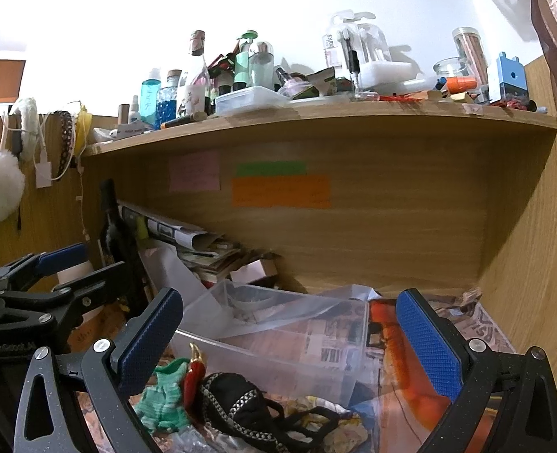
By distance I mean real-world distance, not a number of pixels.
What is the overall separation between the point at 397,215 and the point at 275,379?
34.6 cm

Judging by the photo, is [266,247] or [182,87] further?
[266,247]

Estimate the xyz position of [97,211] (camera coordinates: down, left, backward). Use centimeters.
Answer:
(-2.9, 39.2, -44.4)

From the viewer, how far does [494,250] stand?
12.78 inches

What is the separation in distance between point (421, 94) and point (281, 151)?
0.31 metres

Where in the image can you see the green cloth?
[165, 397]

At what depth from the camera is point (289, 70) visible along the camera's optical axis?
44.7 cm

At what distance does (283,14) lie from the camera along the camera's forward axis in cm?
41.6

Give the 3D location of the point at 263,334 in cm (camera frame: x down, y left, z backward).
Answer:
(18.5, 2.7, -40.7)

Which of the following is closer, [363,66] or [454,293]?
[363,66]

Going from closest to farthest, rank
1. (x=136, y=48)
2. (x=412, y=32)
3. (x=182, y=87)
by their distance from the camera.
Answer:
(x=182, y=87)
(x=412, y=32)
(x=136, y=48)

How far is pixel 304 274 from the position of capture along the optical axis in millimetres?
521

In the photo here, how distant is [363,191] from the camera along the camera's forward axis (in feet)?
1.45

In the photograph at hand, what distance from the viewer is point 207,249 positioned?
49.1cm

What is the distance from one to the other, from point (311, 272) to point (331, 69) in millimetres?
397

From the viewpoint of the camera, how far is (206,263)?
1.463 feet

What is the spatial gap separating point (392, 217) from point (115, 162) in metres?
0.61

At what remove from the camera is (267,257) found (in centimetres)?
50.6
